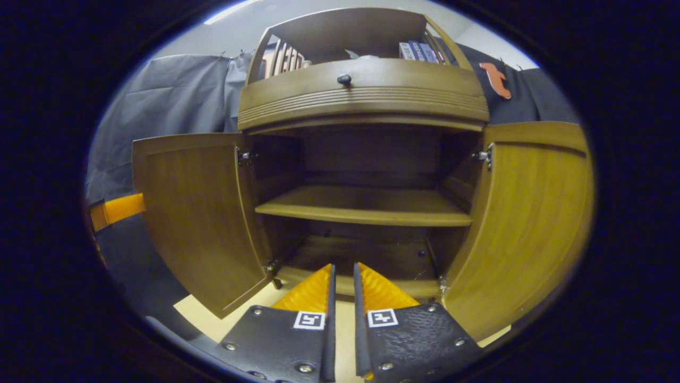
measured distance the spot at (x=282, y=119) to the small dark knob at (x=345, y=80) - 16 centimeters
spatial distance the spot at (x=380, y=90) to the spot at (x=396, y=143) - 38 centimeters
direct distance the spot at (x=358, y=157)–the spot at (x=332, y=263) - 47 centimeters
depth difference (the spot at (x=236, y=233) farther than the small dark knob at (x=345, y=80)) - 11 centimeters
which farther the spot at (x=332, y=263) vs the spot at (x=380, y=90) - the spot at (x=332, y=263)
